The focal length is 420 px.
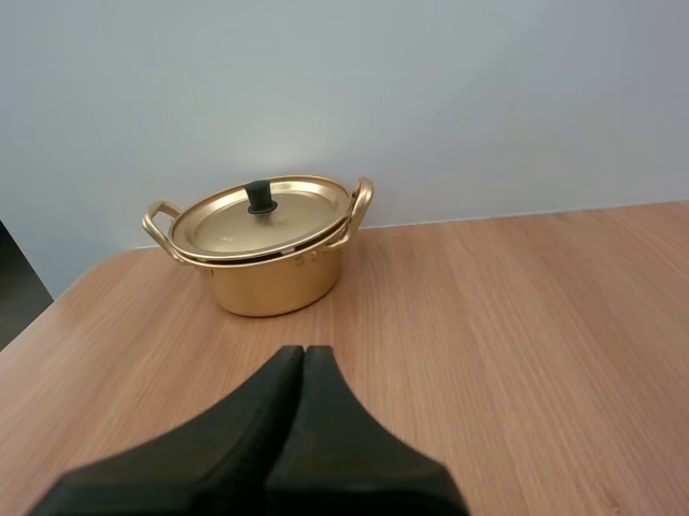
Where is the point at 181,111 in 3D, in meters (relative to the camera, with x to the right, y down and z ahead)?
(-0.177, -0.152, 0.432)

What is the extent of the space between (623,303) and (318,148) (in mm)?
318

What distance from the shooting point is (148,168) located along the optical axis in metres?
0.466

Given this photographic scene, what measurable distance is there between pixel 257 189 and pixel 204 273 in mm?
85

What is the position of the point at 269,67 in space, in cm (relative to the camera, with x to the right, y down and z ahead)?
(-8.0, -18.6, 40.6)

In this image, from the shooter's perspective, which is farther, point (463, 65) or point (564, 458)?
point (463, 65)

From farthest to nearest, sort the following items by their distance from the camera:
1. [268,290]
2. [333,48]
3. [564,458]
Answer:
[333,48]
[268,290]
[564,458]

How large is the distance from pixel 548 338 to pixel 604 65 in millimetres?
276

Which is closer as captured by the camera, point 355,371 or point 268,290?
point 355,371

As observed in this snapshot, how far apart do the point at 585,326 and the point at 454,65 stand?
0.264 meters

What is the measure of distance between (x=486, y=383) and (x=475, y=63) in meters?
0.297

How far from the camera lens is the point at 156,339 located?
0.361 metres

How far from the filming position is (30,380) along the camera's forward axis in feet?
1.097

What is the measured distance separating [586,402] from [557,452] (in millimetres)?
44

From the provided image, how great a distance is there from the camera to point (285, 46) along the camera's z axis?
1.298ft

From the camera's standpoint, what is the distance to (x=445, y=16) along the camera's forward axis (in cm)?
37.8

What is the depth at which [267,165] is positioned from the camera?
0.460m

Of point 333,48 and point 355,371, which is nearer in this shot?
point 355,371

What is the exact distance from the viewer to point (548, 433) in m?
0.242

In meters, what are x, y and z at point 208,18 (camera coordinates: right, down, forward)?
(-0.133, -0.222, 0.385)

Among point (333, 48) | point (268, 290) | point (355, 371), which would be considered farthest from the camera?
point (333, 48)

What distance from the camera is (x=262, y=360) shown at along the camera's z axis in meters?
0.324

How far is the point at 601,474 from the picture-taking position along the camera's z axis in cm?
21.9
